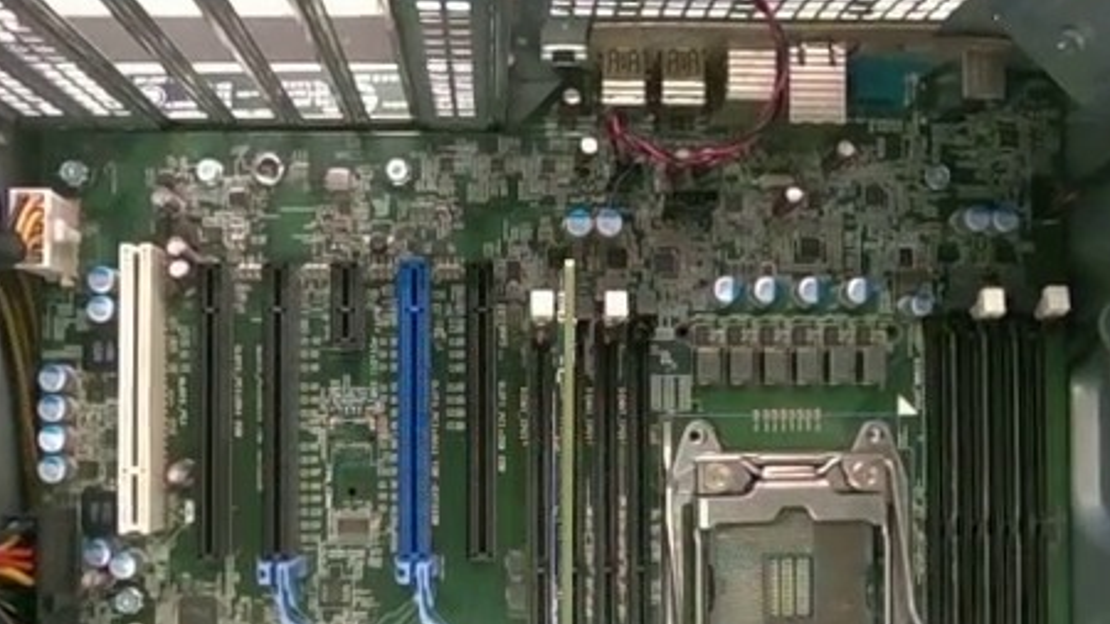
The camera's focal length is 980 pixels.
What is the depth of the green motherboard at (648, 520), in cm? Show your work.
Real size ~ 30.3 cm
Edges: (88, 529), (1060, 514)
Apparent size = sqrt((1060 - 88)**2 + (529 - 514)**2) = 972 px
Depth = focal length * real size / apparent size = 980 * 30.3 / 972 = 30.5 cm
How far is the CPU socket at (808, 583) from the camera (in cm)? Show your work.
Real size ~ 7.5 cm
Edges: (672, 589), (911, 579)
Apparent size = sqrt((911 - 672)**2 + (589 - 579)**2) = 239 px
Depth = focal length * real size / apparent size = 980 * 7.5 / 239 = 30.8 cm
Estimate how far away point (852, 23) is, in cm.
27.2
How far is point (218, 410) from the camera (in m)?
0.296
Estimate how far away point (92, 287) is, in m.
0.293
